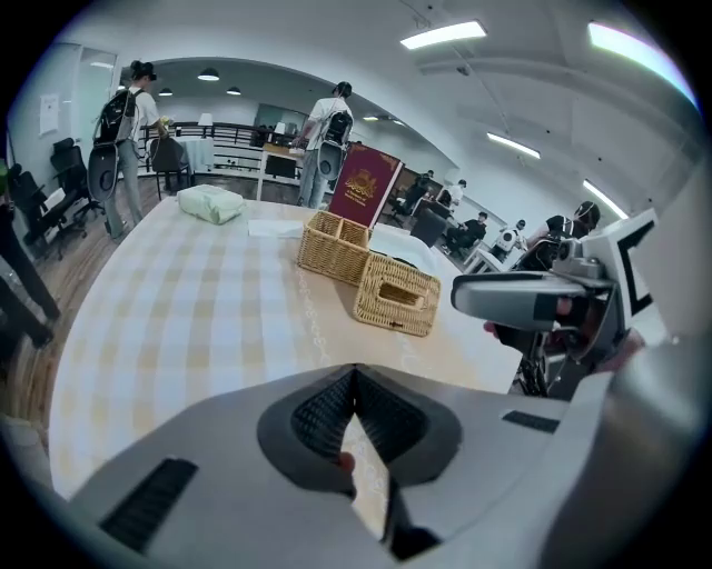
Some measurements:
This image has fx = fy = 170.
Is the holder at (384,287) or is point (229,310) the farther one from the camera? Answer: the holder at (384,287)
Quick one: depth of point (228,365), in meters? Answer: roughly 0.163 m
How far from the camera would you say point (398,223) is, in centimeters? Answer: roughly 381.7 cm
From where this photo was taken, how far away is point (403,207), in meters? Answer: roughly 3.235 m
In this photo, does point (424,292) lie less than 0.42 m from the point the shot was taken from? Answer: yes
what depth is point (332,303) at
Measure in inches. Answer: roughly 12.0 in
